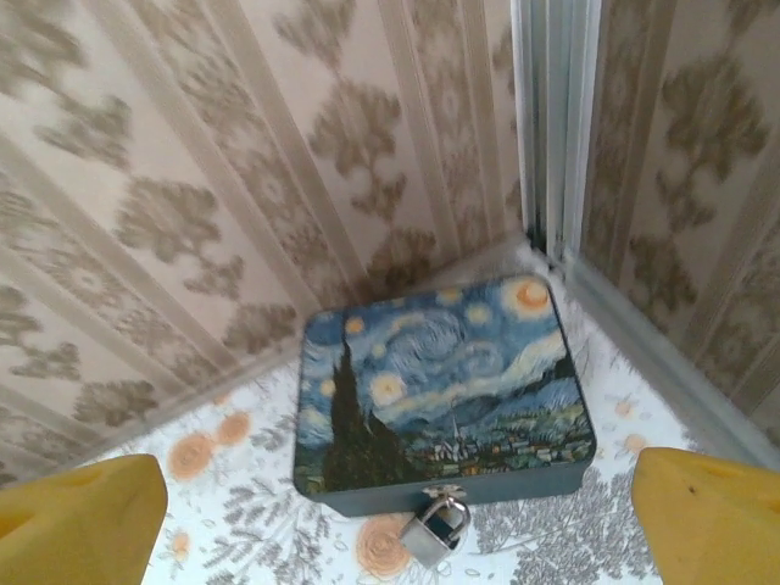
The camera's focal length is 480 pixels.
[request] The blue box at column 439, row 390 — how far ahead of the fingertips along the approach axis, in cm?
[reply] 16.6 cm
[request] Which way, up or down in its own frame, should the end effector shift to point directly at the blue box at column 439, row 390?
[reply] down
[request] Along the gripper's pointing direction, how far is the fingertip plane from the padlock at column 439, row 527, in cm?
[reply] 12.8 cm
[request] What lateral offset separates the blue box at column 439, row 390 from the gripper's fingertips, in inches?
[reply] right 1.1 in
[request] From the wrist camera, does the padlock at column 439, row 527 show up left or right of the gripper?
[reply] right
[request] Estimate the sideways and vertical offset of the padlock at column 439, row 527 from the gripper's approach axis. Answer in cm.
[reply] right 2.7 cm, down 17.6 cm
